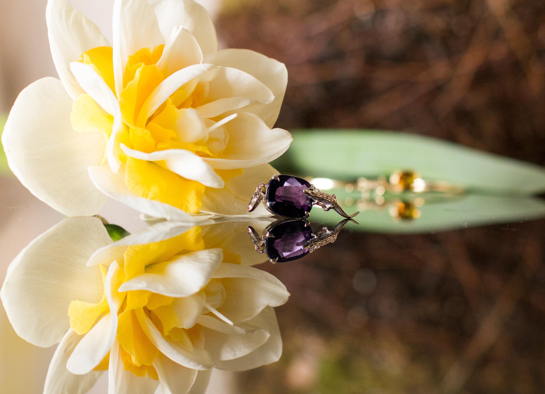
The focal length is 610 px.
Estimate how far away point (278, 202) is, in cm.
17.0
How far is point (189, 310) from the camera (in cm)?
13.6
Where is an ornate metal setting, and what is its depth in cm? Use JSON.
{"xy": [309, 192], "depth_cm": 17.5}
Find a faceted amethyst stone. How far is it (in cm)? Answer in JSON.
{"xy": [288, 197], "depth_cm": 17.2}
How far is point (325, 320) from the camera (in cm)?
16.5
